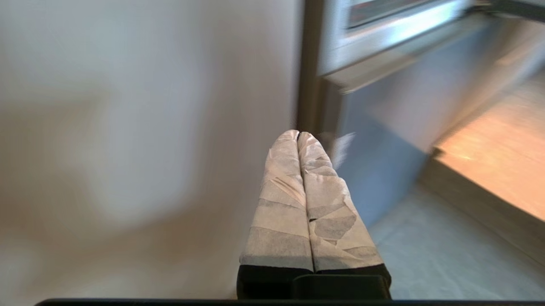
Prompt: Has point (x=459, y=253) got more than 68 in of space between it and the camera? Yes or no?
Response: No.

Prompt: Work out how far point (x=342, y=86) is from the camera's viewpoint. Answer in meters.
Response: Roughly 0.47 m.

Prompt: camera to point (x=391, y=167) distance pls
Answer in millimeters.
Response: Roughly 806 mm.

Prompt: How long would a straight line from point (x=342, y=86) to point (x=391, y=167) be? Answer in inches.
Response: Roughly 17 in.

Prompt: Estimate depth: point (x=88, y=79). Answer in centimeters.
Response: Roughly 30 cm.

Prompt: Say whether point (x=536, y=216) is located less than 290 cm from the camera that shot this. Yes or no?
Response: Yes.

